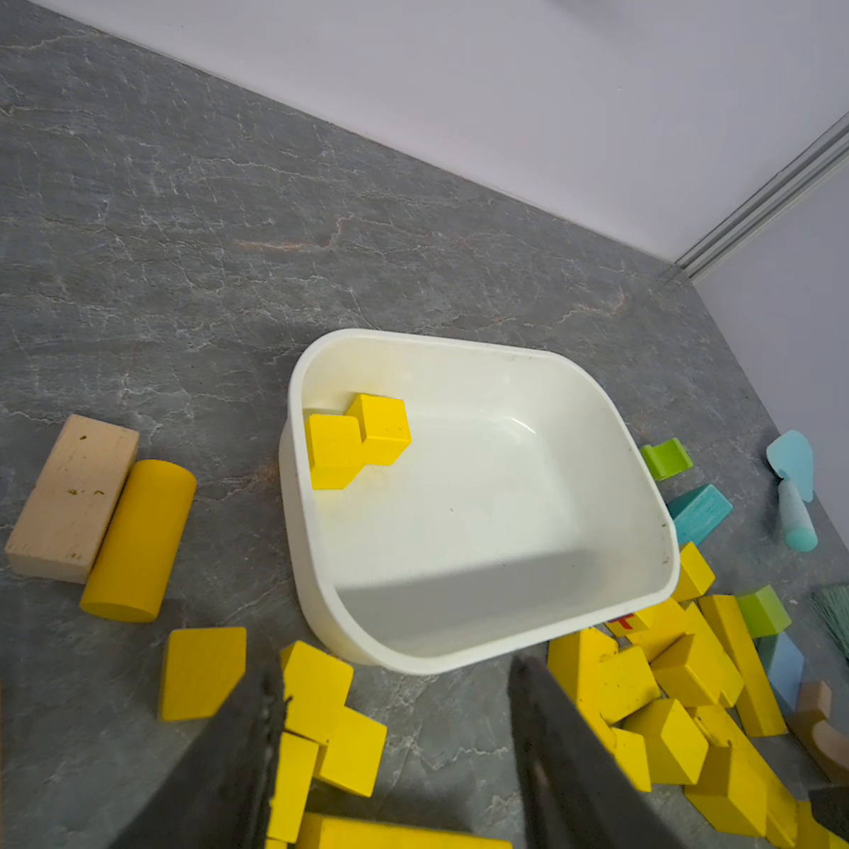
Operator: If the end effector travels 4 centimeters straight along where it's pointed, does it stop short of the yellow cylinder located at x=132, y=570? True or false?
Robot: True.
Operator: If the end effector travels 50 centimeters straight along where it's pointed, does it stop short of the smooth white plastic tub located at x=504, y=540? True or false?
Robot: False.
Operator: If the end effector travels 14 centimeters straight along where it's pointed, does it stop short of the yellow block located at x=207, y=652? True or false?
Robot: False.
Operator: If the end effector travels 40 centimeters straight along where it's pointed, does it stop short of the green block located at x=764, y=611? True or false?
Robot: False.
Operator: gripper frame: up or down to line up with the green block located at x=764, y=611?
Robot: down
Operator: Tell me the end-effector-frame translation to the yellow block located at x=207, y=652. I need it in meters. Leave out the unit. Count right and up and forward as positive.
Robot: -0.07, -0.08, 0.07
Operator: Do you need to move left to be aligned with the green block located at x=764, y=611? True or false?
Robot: False.
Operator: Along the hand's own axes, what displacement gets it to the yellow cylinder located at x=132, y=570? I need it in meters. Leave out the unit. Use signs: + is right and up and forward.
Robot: -0.10, -0.05, 0.08
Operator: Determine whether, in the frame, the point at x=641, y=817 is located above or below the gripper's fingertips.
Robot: Below.
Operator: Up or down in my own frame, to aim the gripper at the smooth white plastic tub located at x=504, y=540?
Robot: down
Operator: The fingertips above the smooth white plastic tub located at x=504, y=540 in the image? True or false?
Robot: False.
